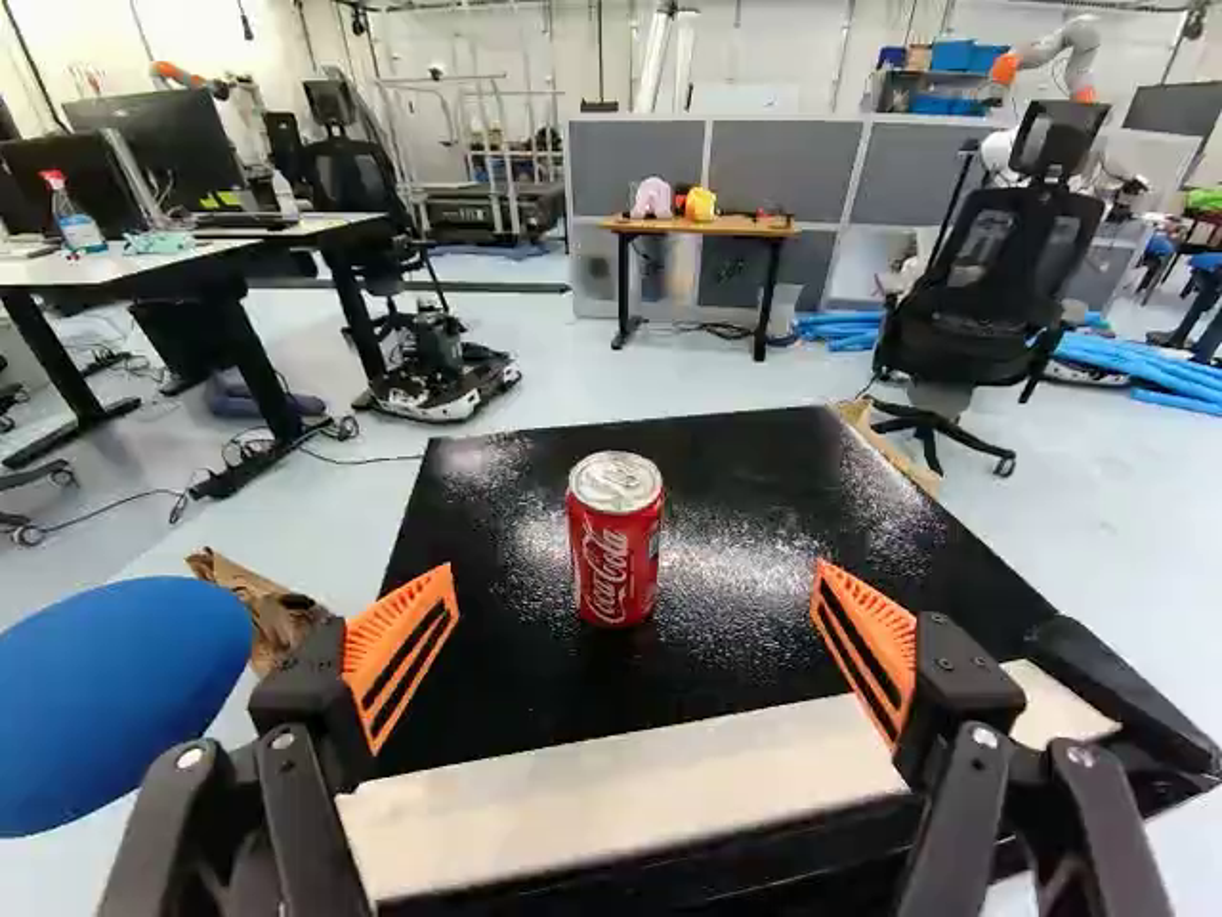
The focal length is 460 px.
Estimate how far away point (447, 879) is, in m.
0.199
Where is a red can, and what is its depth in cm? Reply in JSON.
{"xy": [615, 545], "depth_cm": 25.6}
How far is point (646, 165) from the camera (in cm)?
270.5
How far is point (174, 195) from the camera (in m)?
1.501
